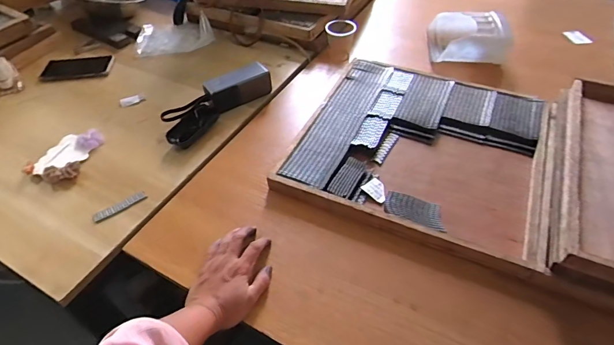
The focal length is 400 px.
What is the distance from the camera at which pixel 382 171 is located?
2.189 feet

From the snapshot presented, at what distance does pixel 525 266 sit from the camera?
1.691 ft

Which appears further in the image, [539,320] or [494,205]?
[494,205]

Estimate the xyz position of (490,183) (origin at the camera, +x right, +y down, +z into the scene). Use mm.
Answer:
(298, 18, 641)

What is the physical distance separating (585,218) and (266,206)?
0.436m

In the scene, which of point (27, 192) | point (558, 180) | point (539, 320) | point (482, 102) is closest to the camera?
point (539, 320)

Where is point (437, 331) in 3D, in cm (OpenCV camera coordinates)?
(16.1, 19.6, 48.8)

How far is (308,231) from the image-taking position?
594mm

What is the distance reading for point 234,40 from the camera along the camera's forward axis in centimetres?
99.9

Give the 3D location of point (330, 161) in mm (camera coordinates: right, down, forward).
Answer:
(40, -19, 663)

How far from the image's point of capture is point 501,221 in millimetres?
591

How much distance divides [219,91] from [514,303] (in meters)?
0.603

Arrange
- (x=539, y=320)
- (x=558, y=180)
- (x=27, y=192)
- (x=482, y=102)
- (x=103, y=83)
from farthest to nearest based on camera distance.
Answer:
(x=103, y=83) > (x=482, y=102) > (x=27, y=192) > (x=558, y=180) > (x=539, y=320)

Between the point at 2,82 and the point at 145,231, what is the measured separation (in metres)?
0.580

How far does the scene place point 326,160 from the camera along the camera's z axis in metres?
0.667

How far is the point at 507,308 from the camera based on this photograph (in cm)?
49.9

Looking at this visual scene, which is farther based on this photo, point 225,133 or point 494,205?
point 225,133

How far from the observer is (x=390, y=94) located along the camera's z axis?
0.780 m

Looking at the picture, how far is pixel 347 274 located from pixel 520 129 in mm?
414

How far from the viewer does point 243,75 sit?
2.580ft

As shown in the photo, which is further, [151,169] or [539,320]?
[151,169]

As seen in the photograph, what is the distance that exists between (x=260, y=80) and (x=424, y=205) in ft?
1.363

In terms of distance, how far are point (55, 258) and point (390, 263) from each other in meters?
0.482
